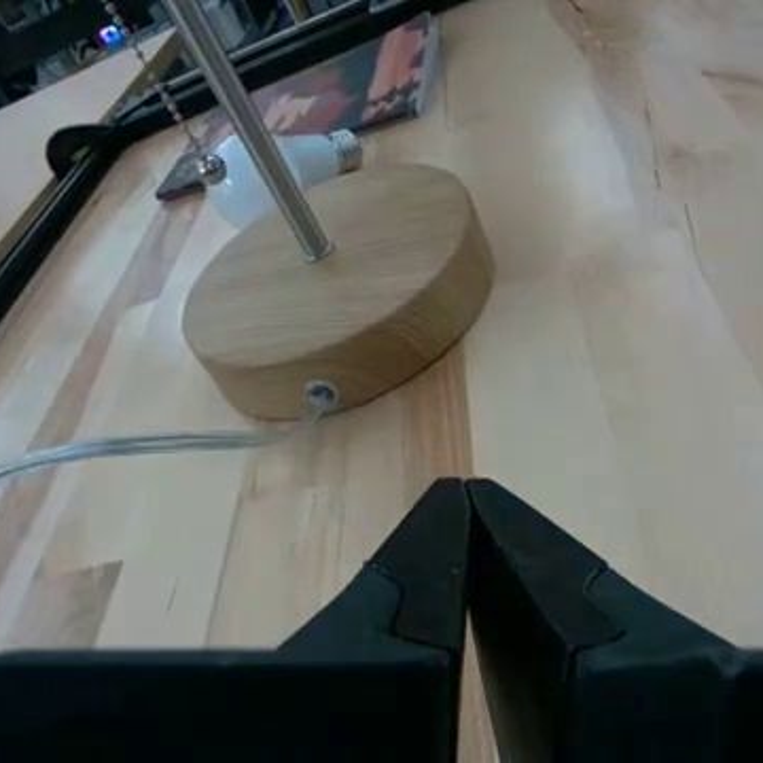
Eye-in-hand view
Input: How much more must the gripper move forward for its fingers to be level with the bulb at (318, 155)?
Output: 336 millimetres
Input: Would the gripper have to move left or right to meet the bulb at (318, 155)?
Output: left
